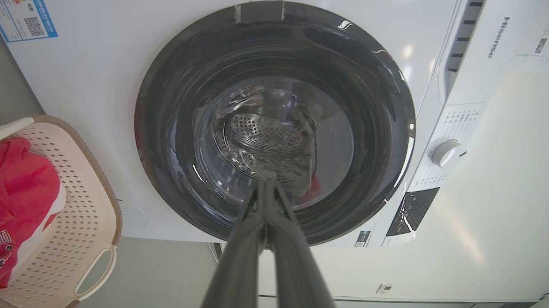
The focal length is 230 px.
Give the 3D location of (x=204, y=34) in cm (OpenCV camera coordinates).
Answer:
(-9.7, -16.5, 30.5)

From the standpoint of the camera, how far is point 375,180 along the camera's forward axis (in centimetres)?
43.0

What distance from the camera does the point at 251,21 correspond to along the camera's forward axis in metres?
0.293

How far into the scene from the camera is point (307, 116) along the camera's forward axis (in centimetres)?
42.5

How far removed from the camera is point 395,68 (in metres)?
0.334

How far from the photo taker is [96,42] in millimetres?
336

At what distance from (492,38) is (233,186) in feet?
1.627

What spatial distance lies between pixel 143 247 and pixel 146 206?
1.028 feet

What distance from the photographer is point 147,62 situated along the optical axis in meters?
0.350

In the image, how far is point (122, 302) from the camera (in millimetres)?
667

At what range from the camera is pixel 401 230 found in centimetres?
56.9

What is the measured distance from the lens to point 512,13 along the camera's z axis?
29.4cm

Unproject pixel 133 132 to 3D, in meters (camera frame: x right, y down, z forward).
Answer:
(-0.272, -0.043, 0.428)

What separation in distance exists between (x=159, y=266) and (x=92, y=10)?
0.871 meters

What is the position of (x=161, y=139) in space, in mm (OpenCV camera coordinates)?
(-202, -26, 398)

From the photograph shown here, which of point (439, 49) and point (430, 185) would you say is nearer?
point (439, 49)

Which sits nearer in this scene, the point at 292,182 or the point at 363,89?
the point at 363,89

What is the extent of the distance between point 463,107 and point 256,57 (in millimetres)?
348

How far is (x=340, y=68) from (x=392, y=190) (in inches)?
9.98

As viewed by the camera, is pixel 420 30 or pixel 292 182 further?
pixel 292 182

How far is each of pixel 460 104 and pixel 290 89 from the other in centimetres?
28.1
